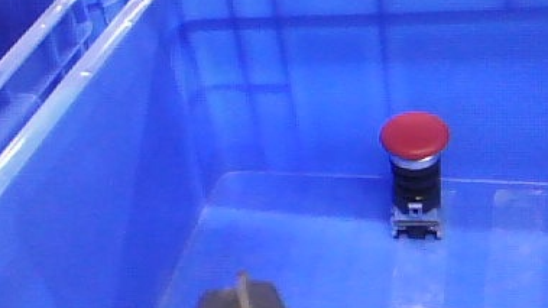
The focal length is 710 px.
Q1. What is the distance between the red button at pixel (414,136) and the blue box at pixel (206,151), measured point to point? (in meters)
A1. Estimated: 0.159 meters.

Q2. Which sits further from the lens, the blue box at pixel (206,151) or the red button at pixel (414,136)?
A2. The blue box is the farther one.

Q3. How wide is the red button at pixel (414,136) from the gripper's point of view? (in meters)
A3. Just about 0.038 meters.

